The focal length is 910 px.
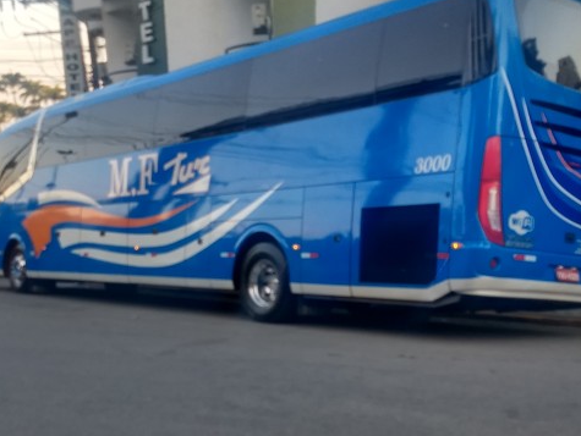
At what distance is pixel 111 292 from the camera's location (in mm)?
18304

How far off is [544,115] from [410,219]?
180 centimetres

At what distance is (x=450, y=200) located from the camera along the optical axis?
9525mm

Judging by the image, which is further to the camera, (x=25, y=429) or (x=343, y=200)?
(x=343, y=200)

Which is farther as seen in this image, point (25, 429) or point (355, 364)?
point (355, 364)

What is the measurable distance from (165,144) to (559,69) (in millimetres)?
6566

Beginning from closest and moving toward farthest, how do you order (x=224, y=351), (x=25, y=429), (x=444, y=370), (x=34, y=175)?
1. (x=25, y=429)
2. (x=444, y=370)
3. (x=224, y=351)
4. (x=34, y=175)

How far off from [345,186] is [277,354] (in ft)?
8.07

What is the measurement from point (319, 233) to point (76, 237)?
6.70 metres

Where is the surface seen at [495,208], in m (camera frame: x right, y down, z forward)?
(2.10, -0.10, 9.29)

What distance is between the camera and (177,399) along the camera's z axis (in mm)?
7396

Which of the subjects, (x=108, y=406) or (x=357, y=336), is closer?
(x=108, y=406)

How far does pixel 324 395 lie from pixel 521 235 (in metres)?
3.24

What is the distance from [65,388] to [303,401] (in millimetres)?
2281

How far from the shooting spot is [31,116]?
1824cm

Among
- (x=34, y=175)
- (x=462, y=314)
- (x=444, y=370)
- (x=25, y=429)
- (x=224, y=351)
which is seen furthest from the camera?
(x=34, y=175)

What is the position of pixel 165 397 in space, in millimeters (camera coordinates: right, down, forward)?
(-1032, 1488, 7505)

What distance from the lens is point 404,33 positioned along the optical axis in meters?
10.3

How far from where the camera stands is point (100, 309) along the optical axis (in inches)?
587

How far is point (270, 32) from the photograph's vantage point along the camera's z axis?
22.8m

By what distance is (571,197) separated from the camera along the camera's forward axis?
982cm

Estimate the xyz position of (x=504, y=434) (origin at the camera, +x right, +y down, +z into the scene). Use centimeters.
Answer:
(141, 143, 599)

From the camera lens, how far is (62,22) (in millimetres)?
39966
